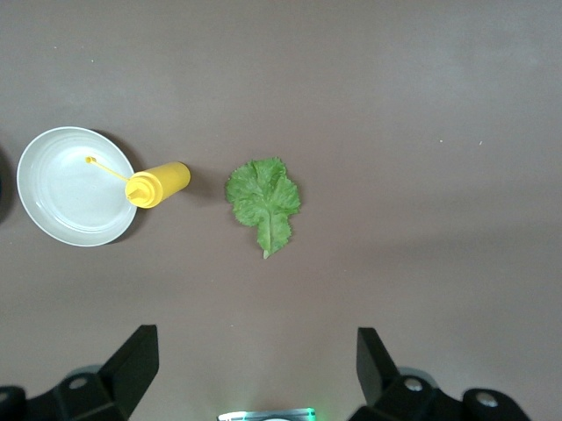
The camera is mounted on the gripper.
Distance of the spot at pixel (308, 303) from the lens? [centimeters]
62.0 cm
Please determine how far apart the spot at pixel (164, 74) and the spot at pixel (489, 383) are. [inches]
32.2 in
